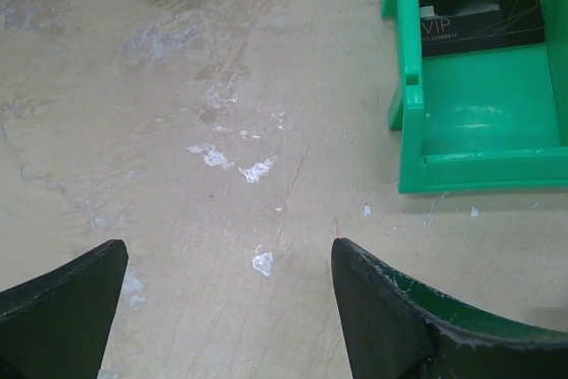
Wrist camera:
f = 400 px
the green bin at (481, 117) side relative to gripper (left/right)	right
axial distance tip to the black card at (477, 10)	200 mm
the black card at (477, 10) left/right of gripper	right
